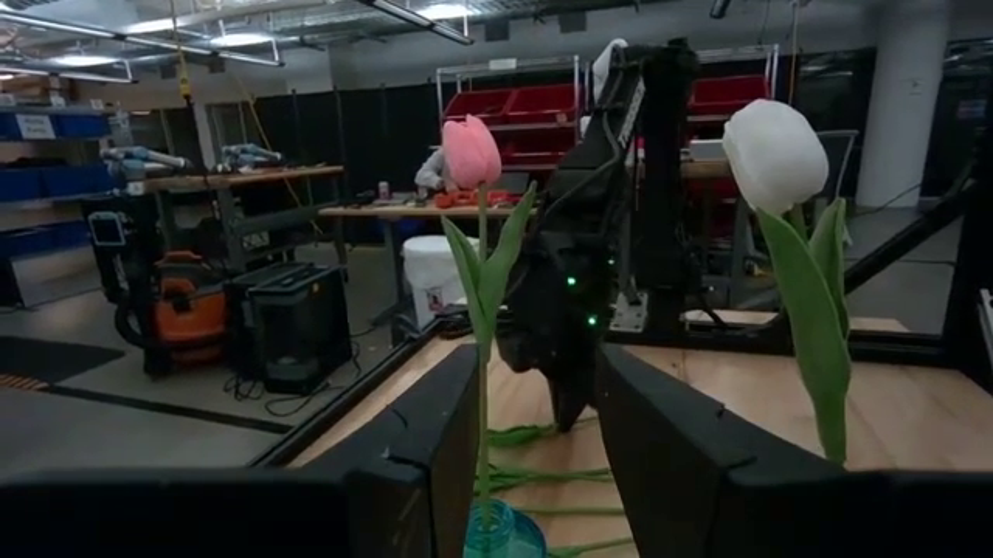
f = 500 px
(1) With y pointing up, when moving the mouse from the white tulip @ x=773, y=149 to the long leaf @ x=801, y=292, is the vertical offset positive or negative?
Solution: Negative.
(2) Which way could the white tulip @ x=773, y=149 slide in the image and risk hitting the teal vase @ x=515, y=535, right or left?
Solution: Left.
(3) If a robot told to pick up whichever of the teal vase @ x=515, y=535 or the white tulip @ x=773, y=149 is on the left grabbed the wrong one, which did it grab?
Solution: The white tulip.
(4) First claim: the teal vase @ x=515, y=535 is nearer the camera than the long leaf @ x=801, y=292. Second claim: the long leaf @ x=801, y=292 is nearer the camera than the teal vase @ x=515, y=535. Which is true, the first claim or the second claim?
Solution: The second claim.
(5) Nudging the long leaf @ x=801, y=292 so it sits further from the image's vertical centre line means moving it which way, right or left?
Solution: Right.
